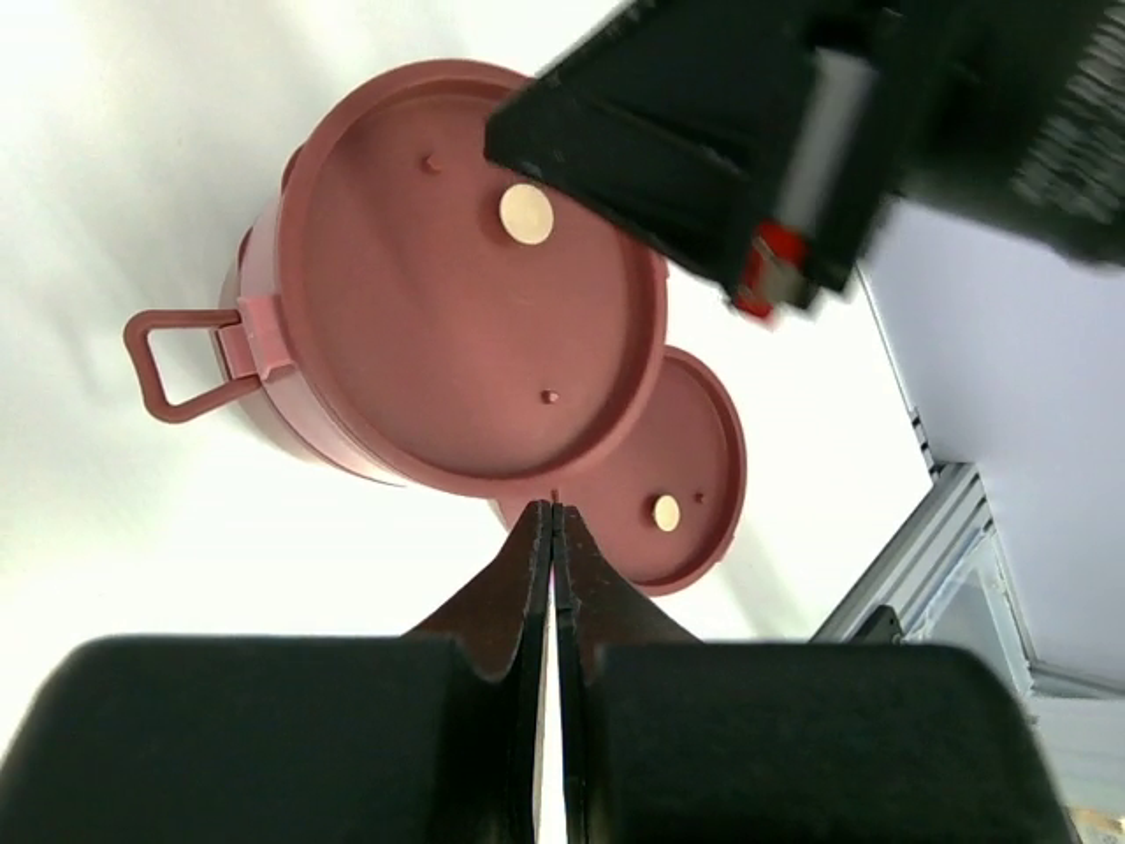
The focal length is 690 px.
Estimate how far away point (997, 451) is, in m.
0.709
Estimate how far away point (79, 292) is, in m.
0.299
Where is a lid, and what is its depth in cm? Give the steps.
Position in the image: (475, 324)
Edge pixels: (328, 116), (593, 463)
Apparent size = √((593 − 328)² + (463 − 116)²) = 437 px
Real size ≈ 14.2 cm
Distance = focal length × real size / apparent size = 690 × 14.2 / 437 = 22.4 cm
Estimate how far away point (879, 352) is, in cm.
64.2
